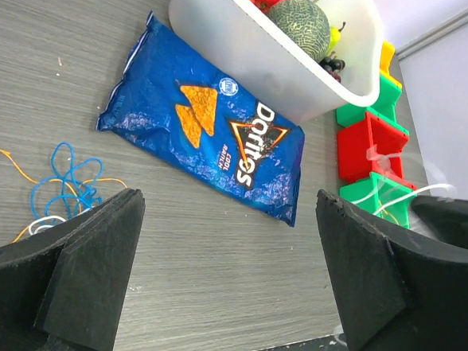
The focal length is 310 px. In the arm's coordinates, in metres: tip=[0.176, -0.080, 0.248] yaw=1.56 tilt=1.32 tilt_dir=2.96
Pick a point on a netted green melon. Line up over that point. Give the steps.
Netted green melon: at (298, 17)
Going straight down, the gripper lands at: (107, 249)
Gap right in the image ≈ 0.196 m
Gap up in the image ≈ 0.338 m
Image right, in the arm's axes = (cos(yaw), sin(yaw)) = (cos(1.56), sin(1.56)) = (0.011, 1.000)
Image up, in the arm's axes = (-sin(yaw), cos(yaw)) = (-1.000, 0.011)
Move = gap right × image right + gap up × image up = 0.196 × (0.011, 1.000) + 0.338 × (-1.000, 0.011) = (-0.336, 0.200) m
Target = tip + move = (0.176, -0.080) + (-0.336, 0.200) = (-0.160, 0.120) m
Length of the move = √((-0.336)² + 0.200²) = 0.391 m
Already lined up (within 0.02 m)? 0.391 ≥ 0.02, so no
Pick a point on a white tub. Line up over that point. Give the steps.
White tub: at (212, 14)
Going straight down, the gripper lands at: (107, 249)
Gap right in the image ≈ 0.058 m
Gap up in the image ≈ 0.273 m
Image right, in the arm's axes = (cos(yaw), sin(yaw)) = (cos(1.56), sin(1.56)) = (0.011, 1.000)
Image up, in the arm's axes = (-sin(yaw), cos(yaw)) = (-1.000, 0.011)
Move = gap right × image right + gap up × image up = 0.058 × (0.011, 1.000) + 0.273 × (-1.000, 0.011) = (-0.272, 0.061) m
Target = tip + move = (0.176, -0.080) + (-0.272, 0.061) = (-0.096, -0.019) m
Length of the move = √((-0.272)² + 0.061²) = 0.279 m
Already lined up (within 0.02 m)? 0.279 ≥ 0.02, so no
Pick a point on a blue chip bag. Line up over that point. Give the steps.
Blue chip bag: at (181, 110)
Going straight down, the gripper lands at: (107, 249)
Gap right in the image ≈ 0.057 m
Gap up in the image ≈ 0.172 m
Image right, in the arm's axes = (cos(yaw), sin(yaw)) = (cos(1.56), sin(1.56)) = (0.011, 1.000)
Image up, in the arm's axes = (-sin(yaw), cos(yaw)) = (-1.000, 0.011)
Move = gap right × image right + gap up × image up = 0.057 × (0.011, 1.000) + 0.172 × (-1.000, 0.011) = (-0.171, 0.059) m
Target = tip + move = (0.176, -0.080) + (-0.171, 0.059) = (0.005, -0.021) m
Length of the move = √((-0.171)² + 0.059²) = 0.181 m
Already lined up (within 0.02 m)? 0.181 ≥ 0.02, so no
